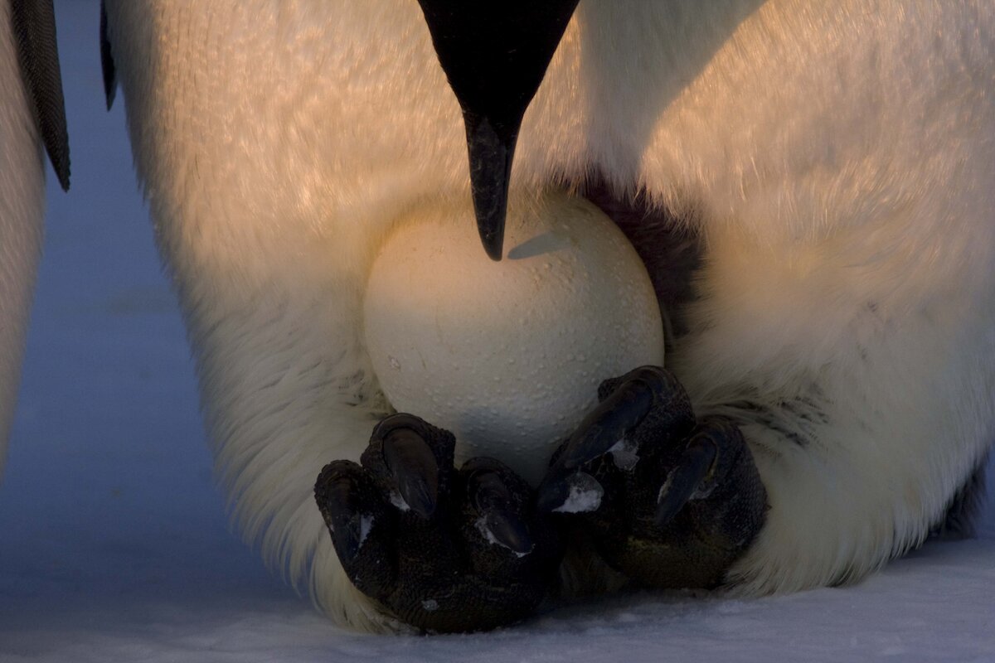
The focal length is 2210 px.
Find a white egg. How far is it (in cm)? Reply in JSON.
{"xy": [509, 325], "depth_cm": 61.7}
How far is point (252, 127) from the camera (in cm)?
64.3
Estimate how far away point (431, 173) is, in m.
0.63
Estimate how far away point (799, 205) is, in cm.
62.1
